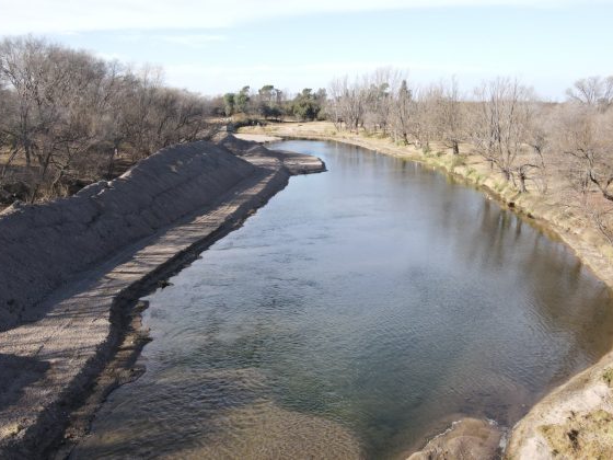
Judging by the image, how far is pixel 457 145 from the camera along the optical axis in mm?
78043

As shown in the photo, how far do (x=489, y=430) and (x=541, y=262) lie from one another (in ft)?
66.4

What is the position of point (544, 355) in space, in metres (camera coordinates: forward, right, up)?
(21.79, 10.15, -5.35)

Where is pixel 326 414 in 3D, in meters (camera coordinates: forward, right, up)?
(17.62, 0.69, -6.32)

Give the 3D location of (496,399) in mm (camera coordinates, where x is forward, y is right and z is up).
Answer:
(18587, 6899, -6145)

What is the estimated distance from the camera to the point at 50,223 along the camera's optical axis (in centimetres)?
2993

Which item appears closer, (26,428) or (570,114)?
(26,428)

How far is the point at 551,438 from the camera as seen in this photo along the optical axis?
608 inches

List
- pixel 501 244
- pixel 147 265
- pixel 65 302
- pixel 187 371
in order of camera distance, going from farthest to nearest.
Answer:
pixel 501 244 → pixel 147 265 → pixel 65 302 → pixel 187 371

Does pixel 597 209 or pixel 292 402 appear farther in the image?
pixel 597 209

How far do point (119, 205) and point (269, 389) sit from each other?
2281cm

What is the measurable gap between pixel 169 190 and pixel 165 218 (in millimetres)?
4919

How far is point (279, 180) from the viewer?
205 feet

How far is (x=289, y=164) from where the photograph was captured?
2898 inches

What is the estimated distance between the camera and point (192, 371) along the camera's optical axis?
796 inches

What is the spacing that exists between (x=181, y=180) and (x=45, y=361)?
29.6 m

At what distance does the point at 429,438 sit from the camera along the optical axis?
54.2 ft

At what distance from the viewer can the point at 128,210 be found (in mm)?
37037

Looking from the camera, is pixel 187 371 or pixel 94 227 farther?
pixel 94 227

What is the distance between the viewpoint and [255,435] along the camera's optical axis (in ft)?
54.3

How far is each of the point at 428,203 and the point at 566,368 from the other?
3118 cm

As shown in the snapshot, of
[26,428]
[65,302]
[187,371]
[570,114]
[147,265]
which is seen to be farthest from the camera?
[570,114]

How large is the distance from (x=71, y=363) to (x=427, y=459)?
13320 millimetres
